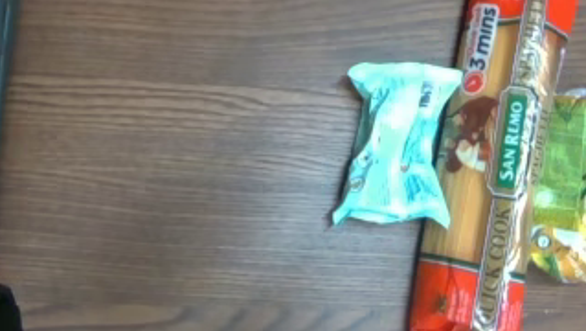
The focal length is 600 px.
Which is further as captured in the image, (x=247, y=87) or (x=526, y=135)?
(x=247, y=87)

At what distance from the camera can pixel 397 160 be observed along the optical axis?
424 millimetres

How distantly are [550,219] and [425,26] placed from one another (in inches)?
6.95

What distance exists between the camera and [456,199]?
1.368 feet

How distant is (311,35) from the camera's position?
466mm

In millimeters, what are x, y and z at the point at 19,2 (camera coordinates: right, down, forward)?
(-210, -125, 459)

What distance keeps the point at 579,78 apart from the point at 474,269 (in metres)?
0.19

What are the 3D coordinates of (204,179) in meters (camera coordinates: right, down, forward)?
(-0.065, 0.009, 0.451)

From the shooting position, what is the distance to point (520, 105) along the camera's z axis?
0.41 m

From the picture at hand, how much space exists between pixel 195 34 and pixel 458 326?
11.28 inches

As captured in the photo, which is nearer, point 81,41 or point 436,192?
point 436,192

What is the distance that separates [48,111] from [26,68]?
0.04 metres

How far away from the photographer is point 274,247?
1.462 feet

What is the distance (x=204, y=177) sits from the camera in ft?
1.48

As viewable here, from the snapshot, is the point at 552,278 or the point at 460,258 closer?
the point at 460,258

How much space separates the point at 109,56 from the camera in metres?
0.46

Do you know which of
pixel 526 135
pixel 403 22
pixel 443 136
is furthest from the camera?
pixel 403 22

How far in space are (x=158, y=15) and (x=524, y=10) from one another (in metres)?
0.28

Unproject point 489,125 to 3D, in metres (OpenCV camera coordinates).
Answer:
(0.140, -0.028, 0.417)

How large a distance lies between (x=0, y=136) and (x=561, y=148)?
40.7 centimetres

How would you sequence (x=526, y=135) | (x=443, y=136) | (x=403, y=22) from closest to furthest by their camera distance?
(x=526, y=135) → (x=443, y=136) → (x=403, y=22)

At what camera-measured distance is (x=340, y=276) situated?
1.458 ft

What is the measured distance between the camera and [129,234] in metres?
0.44
